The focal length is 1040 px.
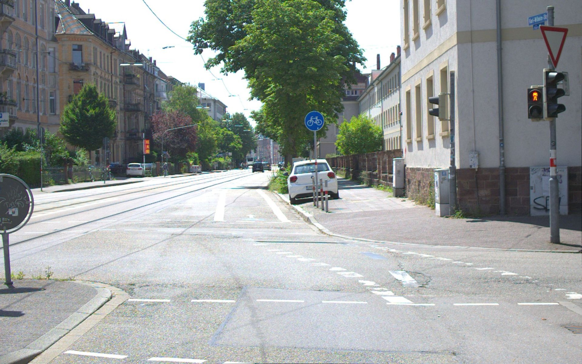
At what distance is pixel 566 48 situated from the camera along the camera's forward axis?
18230mm

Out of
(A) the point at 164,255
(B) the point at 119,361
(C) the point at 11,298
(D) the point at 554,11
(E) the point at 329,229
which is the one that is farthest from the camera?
(E) the point at 329,229

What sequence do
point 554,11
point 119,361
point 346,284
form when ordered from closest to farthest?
point 119,361
point 346,284
point 554,11

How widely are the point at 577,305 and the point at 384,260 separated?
4779 mm

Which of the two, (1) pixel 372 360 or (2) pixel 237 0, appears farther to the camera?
(2) pixel 237 0

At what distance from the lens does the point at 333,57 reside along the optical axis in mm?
51409

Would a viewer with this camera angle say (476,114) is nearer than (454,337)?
No

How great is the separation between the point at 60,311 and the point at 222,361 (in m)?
2.82

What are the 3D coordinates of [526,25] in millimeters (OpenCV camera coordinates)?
(5195, -3329, 22748)

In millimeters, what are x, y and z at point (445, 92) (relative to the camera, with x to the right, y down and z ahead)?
(4037, -2214, 26862)

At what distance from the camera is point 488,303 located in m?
11.3

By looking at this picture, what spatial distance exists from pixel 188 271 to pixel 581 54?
11838 millimetres

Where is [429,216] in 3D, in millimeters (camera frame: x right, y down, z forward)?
(3366, 895, 24860)

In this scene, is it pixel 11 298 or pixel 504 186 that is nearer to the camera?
pixel 11 298

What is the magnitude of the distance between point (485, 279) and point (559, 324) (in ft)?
10.8

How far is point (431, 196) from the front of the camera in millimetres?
29131

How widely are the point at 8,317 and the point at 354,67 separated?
49.9 metres

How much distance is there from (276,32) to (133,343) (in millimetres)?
44349

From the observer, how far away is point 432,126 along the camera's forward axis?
29680 millimetres

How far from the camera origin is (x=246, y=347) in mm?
8585

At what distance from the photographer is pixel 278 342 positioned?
29.0 feet

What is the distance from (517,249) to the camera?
18101 mm

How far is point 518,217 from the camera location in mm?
22581
